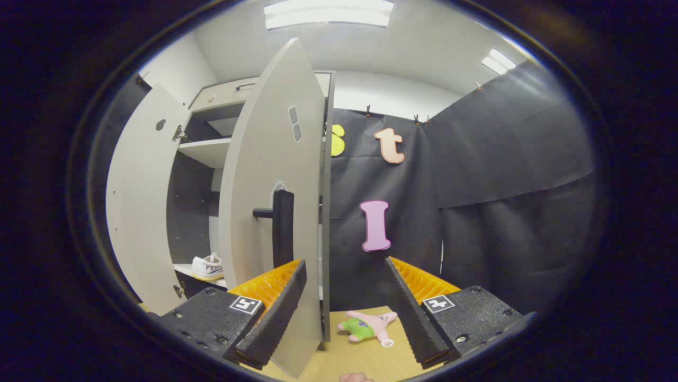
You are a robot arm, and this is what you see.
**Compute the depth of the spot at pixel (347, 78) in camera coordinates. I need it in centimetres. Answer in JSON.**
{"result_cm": 123.3}

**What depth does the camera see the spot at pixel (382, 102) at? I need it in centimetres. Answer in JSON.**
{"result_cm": 118.2}

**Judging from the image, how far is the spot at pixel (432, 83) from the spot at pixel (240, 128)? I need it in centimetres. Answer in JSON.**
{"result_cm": 237.3}

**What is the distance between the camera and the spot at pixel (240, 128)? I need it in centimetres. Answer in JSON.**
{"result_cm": 13.6}

